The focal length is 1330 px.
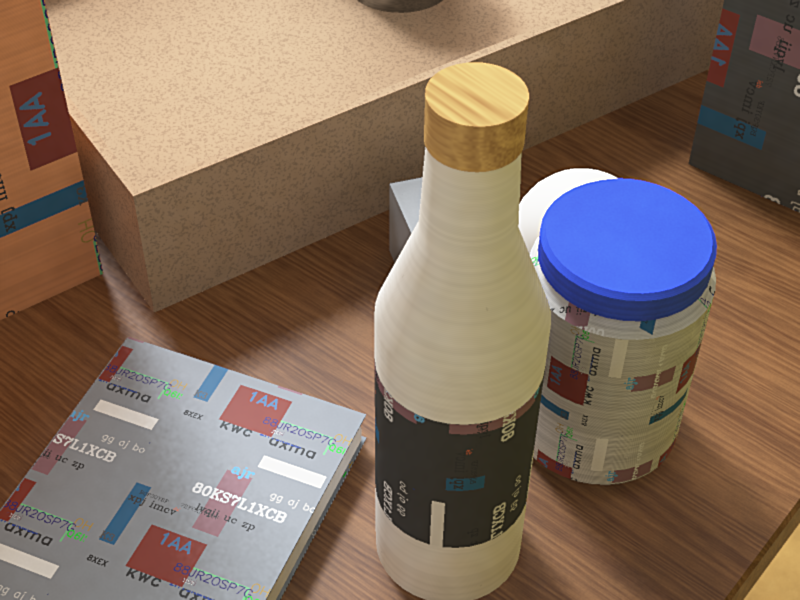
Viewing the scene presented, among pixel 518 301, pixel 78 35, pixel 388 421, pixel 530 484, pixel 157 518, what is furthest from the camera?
pixel 78 35

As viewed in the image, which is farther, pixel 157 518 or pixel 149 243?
pixel 149 243

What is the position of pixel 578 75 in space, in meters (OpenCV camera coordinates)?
(0.095, -0.120, 0.711)

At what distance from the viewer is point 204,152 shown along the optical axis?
71.6 centimetres

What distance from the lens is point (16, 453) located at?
581 mm

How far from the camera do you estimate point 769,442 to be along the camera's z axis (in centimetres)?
58.9

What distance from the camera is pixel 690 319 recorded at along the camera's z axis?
0.504 meters

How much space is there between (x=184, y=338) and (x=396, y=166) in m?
0.139

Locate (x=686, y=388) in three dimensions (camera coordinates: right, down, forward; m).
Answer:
(0.117, 0.036, 0.545)

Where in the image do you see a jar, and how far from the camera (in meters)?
[620,325], 0.499 meters

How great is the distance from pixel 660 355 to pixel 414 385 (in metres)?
0.116

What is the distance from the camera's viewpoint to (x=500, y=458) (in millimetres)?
469

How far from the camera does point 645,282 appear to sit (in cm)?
49.1

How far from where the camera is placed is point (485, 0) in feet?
2.683

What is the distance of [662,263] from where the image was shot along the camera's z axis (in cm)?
49.8

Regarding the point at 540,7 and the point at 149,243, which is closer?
the point at 149,243

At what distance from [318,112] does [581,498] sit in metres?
0.284
